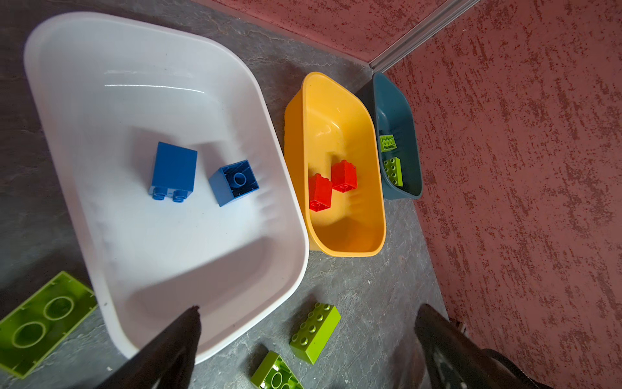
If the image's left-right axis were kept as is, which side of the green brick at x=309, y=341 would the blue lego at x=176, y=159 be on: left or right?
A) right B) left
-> B
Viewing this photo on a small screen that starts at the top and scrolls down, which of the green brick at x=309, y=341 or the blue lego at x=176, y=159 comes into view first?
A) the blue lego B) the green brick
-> A
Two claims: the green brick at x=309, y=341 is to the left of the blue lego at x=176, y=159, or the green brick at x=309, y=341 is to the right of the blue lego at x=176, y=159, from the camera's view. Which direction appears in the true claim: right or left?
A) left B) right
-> B
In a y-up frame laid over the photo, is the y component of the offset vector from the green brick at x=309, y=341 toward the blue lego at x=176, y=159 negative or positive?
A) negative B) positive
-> B
